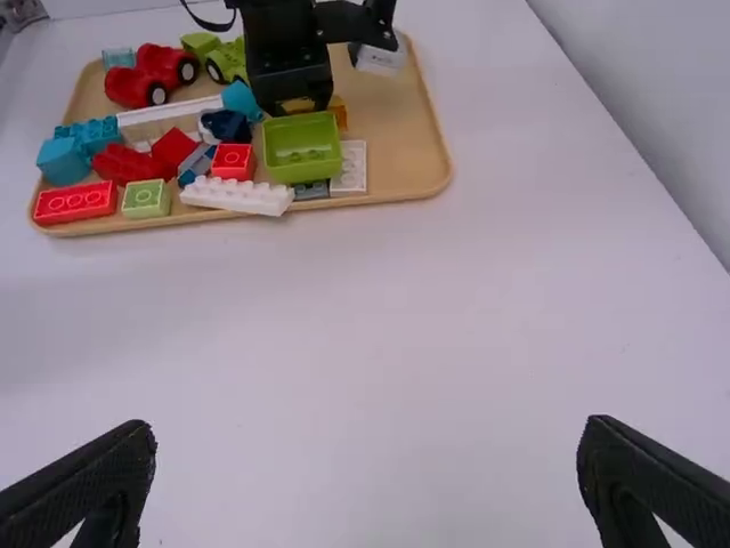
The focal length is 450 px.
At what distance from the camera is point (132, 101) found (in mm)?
464

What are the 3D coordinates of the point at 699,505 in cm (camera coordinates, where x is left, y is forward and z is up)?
(-4.6, 6.1, -3.1)

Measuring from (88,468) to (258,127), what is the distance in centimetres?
42.3

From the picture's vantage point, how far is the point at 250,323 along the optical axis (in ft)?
1.116

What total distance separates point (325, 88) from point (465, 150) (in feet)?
0.494

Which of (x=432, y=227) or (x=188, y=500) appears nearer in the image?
(x=188, y=500)

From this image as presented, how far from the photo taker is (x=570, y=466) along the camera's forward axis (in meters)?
0.281

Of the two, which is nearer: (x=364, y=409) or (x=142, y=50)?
(x=364, y=409)

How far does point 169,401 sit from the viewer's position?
309 mm

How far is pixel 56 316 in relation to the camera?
346 millimetres

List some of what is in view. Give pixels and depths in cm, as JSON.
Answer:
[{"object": "wooden tray", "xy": [431, 148], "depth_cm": 43.6}]

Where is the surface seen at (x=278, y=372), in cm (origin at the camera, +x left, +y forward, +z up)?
(6.2, 31.9, -6.6)

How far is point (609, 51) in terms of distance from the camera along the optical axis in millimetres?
479

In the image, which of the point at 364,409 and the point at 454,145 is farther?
the point at 454,145

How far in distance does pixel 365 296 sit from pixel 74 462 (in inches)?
11.14

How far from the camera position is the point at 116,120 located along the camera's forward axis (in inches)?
16.89

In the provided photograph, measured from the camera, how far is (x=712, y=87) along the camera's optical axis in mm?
370

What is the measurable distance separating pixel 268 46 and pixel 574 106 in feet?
1.057
